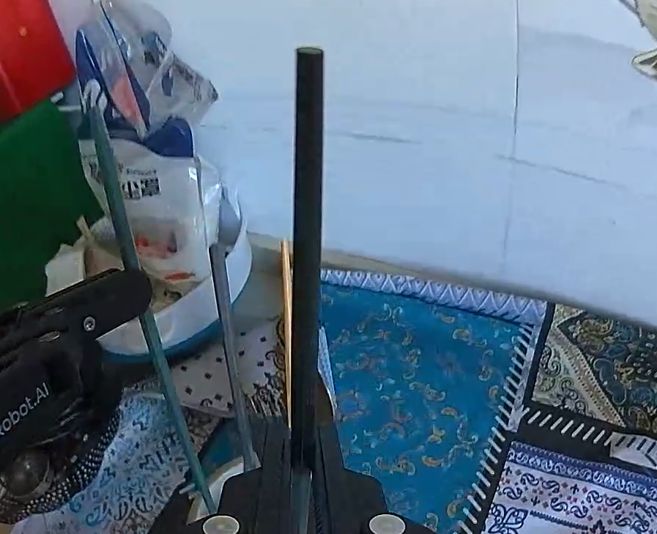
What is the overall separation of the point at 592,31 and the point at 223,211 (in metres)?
0.312

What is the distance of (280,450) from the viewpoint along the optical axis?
0.326 feet

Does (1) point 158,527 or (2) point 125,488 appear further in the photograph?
(2) point 125,488

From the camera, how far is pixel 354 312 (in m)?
0.428

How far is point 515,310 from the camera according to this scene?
34.1 centimetres

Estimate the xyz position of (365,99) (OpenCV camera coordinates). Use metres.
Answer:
(0.027, -0.120, 0.306)

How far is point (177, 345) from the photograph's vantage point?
1.165 ft

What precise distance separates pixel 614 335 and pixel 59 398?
0.362 meters

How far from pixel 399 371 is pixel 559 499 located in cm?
17.4

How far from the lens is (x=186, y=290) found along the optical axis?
355 mm

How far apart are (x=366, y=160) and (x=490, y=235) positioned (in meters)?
0.111

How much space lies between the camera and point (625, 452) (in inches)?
10.98

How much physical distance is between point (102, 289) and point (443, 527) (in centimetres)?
27.0

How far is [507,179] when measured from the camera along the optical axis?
11.61 inches

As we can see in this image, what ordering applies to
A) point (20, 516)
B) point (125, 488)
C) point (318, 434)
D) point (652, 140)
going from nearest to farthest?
1. point (318, 434)
2. point (652, 140)
3. point (20, 516)
4. point (125, 488)

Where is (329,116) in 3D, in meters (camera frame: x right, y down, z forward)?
(0.002, -0.115, 0.330)

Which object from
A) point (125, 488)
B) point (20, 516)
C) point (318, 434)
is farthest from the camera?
point (125, 488)

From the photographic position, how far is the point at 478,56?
246mm

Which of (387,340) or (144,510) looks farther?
(387,340)

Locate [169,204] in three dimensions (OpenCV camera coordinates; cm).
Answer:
(-11.4, -4.7, 31.3)

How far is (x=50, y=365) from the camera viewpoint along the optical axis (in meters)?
0.094

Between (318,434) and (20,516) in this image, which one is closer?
(318,434)

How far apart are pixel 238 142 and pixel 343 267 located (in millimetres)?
148
